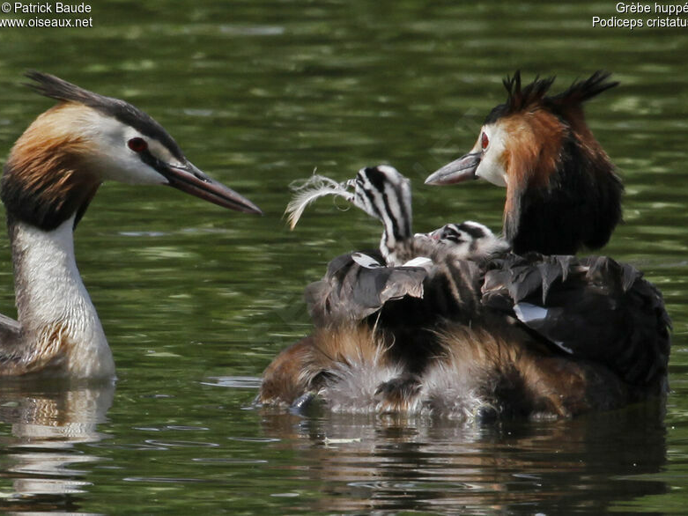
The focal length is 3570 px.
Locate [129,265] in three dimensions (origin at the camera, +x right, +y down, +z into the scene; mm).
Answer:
(-1298, 45, 21595)

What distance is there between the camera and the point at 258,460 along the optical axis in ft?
48.1

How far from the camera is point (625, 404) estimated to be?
16812 mm

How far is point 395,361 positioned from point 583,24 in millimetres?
21047

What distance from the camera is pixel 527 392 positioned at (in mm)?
15859

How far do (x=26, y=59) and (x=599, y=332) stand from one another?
18262 millimetres

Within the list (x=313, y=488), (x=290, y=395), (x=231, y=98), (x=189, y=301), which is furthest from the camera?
(x=231, y=98)

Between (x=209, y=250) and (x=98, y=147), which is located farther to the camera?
(x=209, y=250)

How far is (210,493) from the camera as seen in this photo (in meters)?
13.8

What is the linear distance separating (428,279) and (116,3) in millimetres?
23843

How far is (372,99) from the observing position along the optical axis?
3069 centimetres

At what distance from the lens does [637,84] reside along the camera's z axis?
3145cm

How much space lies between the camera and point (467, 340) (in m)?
15.7

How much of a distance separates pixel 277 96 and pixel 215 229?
24.5 ft

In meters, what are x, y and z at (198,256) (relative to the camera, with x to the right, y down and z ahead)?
(-0.90, -0.01, 22.11)

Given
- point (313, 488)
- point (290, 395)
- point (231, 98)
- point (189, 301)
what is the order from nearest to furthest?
point (313, 488)
point (290, 395)
point (189, 301)
point (231, 98)

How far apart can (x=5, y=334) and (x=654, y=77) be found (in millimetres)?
14431

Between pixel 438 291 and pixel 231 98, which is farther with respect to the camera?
pixel 231 98

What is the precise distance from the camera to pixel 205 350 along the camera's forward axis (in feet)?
61.0

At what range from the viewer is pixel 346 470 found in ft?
47.1

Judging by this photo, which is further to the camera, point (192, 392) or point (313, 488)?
point (192, 392)

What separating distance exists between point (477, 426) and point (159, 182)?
403 centimetres

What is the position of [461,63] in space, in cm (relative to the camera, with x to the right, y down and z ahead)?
(109, -181, 3334)
